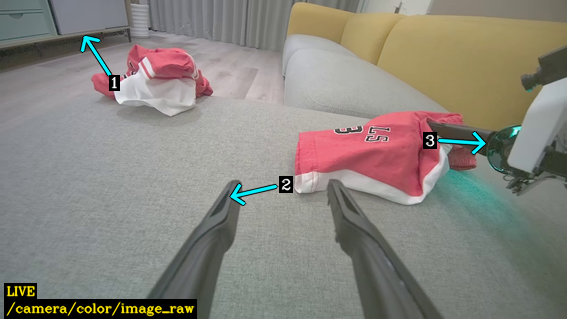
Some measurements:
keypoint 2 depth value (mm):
92
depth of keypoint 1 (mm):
2150
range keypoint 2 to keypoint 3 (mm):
264
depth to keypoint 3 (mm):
217
